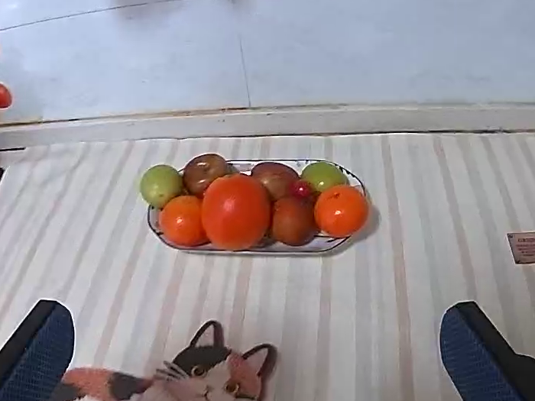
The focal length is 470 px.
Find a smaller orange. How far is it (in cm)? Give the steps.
Position in the image: (341, 211)
Endpoints: (314, 211), (368, 211)
Apparent span = 368 − 314 = 54 px
Actual span ≈ 6.2 cm
Depth = focal length × actual span ÷ apparent span = 470 × 6.2 ÷ 54 = 54.0 cm
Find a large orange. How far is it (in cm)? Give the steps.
Position in the image: (235, 201)
Endpoints: (236, 174), (236, 250)
Apparent span = 250 − 174 = 76 px
Actual span ≈ 8.4 cm
Depth = focal length × actual span ÷ apparent span = 470 × 8.4 ÷ 76 = 51.9 cm
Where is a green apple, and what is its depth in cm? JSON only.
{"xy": [163, 180], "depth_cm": 58.0}
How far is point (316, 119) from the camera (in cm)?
71.0
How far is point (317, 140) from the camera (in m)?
0.71
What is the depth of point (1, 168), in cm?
76.9
